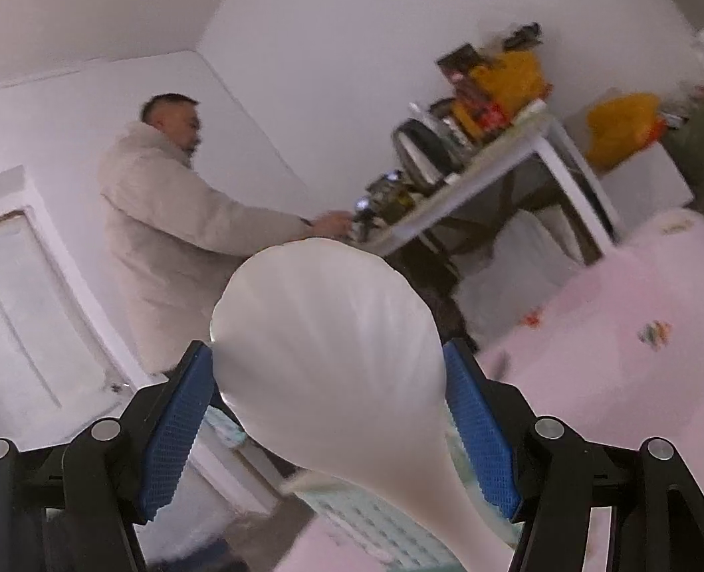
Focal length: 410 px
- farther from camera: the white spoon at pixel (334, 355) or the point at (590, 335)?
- The point at (590, 335).
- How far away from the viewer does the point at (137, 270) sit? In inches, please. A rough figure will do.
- Roughly 34 in.
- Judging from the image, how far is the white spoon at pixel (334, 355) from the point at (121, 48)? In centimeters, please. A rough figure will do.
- Roughly 282 cm.
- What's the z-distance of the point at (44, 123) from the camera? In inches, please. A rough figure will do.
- Roughly 63 in.
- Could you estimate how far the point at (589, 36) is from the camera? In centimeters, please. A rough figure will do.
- Roughly 139 cm.
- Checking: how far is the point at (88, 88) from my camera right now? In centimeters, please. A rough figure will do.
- Roughly 183 cm.
